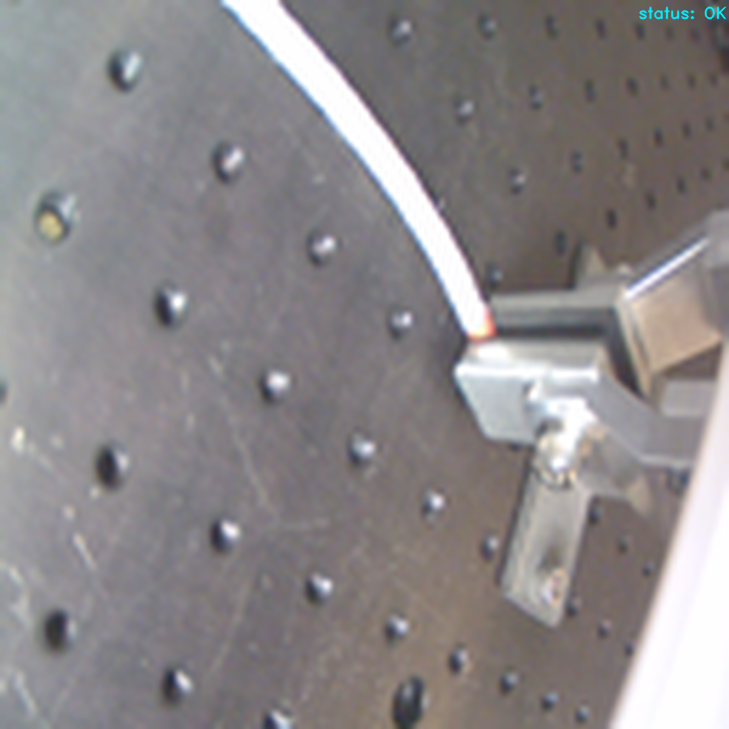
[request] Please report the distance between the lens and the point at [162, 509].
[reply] about 11 centimeters
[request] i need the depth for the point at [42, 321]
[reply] about 9 centimeters
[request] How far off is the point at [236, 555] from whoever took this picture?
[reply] about 12 centimeters
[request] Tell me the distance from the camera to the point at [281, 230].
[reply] about 12 centimeters
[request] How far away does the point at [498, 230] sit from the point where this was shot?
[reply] about 16 centimeters
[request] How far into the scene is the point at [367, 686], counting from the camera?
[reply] about 14 centimeters
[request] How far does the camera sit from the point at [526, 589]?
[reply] about 17 centimeters
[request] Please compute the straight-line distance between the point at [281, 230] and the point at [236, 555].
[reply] about 5 centimeters
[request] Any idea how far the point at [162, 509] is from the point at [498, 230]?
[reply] about 10 centimeters
